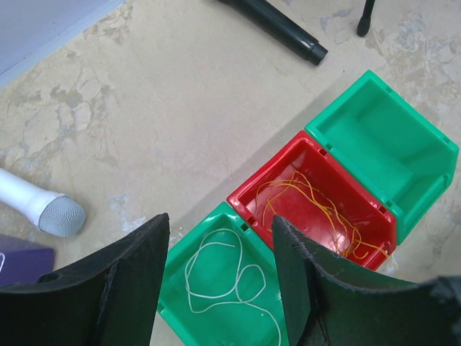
Prompt: Checking: how far is the green plastic bin located at (233, 324) from my camera right now (meters)? A rough figure will do. Number only.
Response: 0.33

Prompt: Left or right of the gripper: the red plastic bin located at (303, 155)?
Response: right

Prompt: Is the adjoining green bin located at (394, 151) further left than the gripper is? Answer yes or no.
Response: No.

Prompt: How far must the jaws travel forward to reach the level of the adjoining green bin located at (394, 151) (meters)? A rough figure will do. Number only.
Response: 0.21

